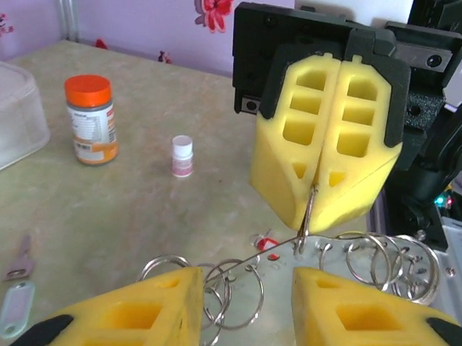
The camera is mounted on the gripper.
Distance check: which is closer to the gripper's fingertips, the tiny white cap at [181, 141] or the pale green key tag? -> the pale green key tag
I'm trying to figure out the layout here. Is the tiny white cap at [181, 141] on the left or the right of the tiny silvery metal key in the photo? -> right
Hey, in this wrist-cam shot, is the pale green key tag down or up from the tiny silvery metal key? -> down
